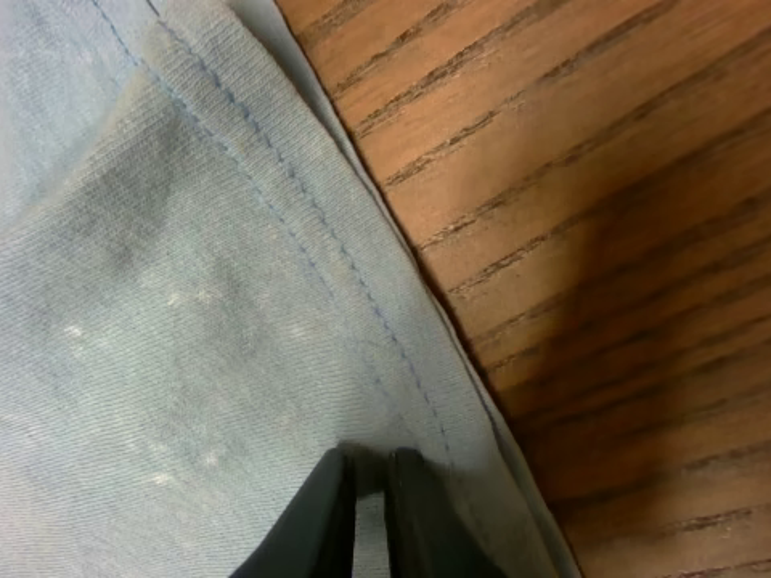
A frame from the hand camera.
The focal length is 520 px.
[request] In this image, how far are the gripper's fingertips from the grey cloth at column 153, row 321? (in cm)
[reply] 5.2 cm
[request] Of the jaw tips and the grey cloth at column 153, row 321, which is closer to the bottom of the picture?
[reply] the jaw tips
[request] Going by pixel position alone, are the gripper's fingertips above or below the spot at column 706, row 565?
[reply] above
